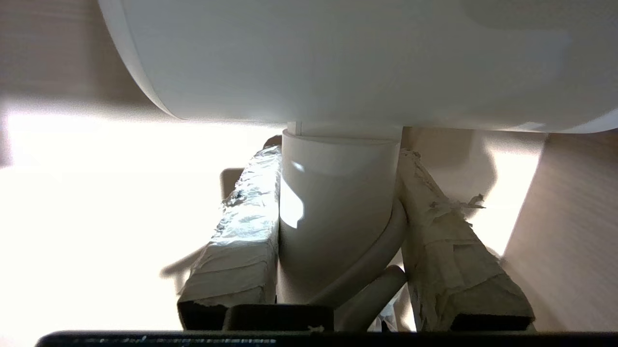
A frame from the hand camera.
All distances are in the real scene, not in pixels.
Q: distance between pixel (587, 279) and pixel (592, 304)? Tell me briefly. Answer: About 1.7 cm.
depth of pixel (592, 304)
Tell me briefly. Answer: It's roughly 21.0 cm from the lens.
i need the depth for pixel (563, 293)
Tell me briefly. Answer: Close to 23.0 cm.
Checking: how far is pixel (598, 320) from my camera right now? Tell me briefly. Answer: 20.8 cm.
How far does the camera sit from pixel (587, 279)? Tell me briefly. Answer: Its depth is about 21.4 cm.
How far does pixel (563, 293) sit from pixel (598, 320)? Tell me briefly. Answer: My estimate is 2.4 cm.
